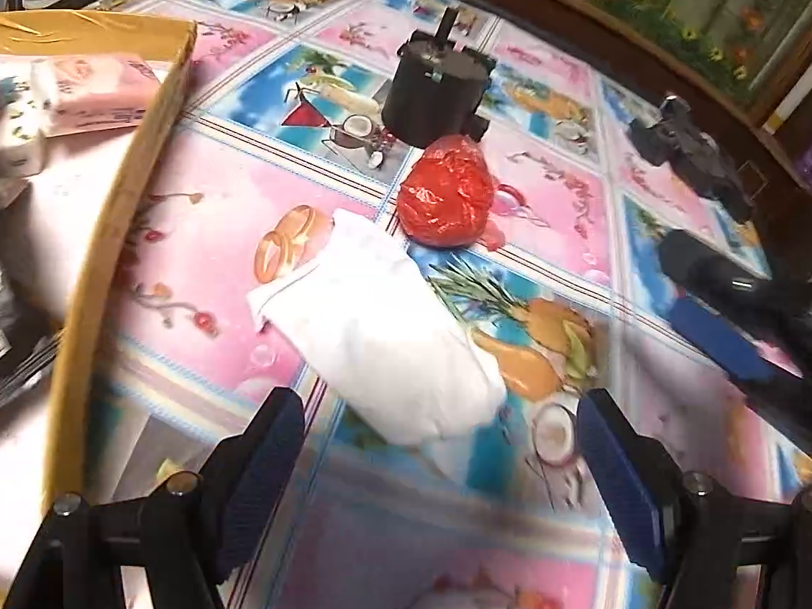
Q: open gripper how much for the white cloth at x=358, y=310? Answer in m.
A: 0.057
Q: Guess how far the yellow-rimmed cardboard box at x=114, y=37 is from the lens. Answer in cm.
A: 20.1
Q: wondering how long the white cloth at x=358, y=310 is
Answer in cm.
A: 10.0
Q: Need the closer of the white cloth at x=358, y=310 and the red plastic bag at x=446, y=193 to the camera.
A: white cloth
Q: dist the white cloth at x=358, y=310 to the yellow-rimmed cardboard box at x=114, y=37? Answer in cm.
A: 25.2
